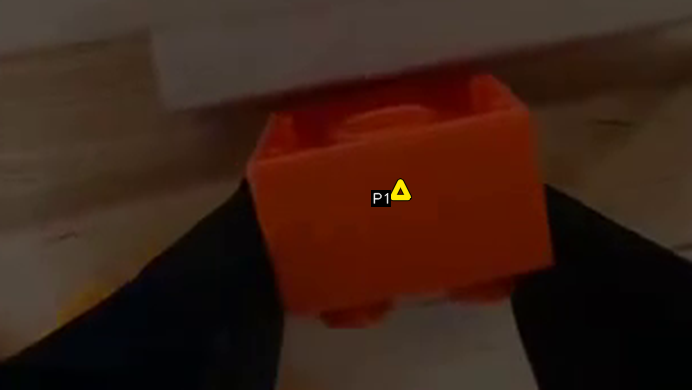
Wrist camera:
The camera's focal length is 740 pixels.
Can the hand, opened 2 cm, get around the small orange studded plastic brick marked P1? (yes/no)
no
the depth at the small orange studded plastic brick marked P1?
8.3 cm
